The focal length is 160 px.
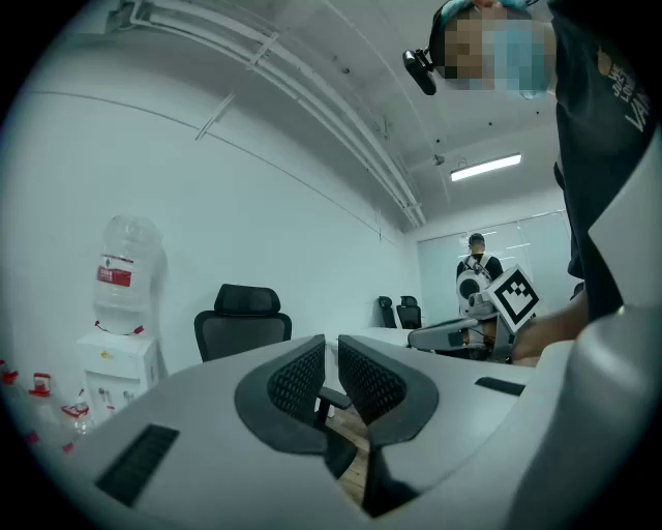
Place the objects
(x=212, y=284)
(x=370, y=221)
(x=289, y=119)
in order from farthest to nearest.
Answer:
(x=370, y=221), (x=289, y=119), (x=212, y=284)

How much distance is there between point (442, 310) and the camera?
2693 mm

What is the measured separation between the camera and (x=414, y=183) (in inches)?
108.06

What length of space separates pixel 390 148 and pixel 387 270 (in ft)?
6.625

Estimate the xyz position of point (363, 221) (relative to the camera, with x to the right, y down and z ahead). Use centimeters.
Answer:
(45.0, -57.8, 214.1)

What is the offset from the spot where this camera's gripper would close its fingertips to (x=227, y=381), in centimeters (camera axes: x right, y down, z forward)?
(-5.4, -0.1, -5.9)

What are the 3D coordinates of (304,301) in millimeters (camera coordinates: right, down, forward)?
(-214, 316, 1206)

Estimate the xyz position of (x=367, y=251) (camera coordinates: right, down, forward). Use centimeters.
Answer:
(48.7, -14.7, 207.4)

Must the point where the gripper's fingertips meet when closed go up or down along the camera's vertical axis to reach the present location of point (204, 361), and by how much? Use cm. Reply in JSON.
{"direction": "down", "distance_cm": 39.4}

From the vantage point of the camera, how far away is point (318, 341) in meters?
0.096

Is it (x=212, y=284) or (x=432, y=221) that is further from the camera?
(x=432, y=221)

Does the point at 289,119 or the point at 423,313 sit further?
the point at 423,313

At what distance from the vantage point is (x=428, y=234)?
3085 mm

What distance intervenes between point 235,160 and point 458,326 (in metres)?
1.423

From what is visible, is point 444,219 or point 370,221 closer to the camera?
point 370,221

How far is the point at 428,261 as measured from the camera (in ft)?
9.950

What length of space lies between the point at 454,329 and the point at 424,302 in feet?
11.092

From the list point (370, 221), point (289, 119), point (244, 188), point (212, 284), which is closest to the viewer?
point (212, 284)

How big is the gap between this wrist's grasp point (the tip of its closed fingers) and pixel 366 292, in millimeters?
1846

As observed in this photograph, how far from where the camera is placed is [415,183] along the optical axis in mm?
2828

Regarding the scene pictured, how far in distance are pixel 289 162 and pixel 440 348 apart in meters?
1.652

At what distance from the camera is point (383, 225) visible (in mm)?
2630

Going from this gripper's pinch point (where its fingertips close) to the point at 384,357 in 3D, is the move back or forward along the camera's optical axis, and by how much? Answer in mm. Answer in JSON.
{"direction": "back", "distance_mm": 34}

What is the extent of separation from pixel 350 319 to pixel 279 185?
1.438 metres

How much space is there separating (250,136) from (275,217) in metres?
0.782

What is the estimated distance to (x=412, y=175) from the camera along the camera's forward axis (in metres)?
2.635

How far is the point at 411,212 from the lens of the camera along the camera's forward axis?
2778 millimetres
